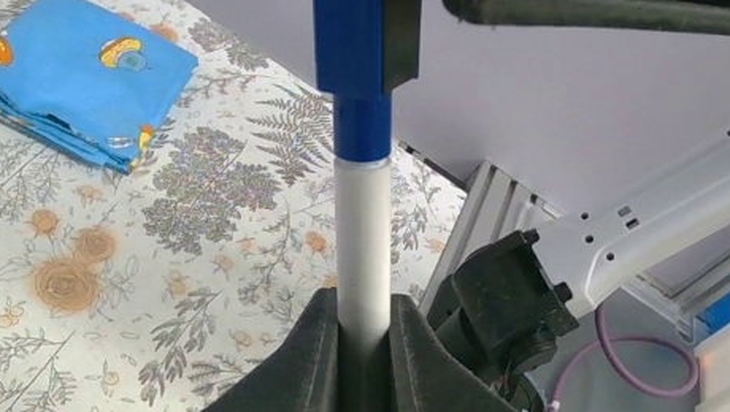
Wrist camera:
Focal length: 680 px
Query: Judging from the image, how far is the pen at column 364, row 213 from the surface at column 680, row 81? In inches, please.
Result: 26.6
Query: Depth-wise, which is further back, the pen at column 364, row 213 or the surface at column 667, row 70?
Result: surface at column 667, row 70
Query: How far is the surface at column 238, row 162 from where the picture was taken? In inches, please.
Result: 24.8
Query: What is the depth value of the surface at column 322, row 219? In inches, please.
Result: 24.9
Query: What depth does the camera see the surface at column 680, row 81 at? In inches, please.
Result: 27.1
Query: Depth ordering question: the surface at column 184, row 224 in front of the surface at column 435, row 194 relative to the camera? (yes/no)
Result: Yes
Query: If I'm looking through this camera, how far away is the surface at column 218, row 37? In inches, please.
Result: 29.1
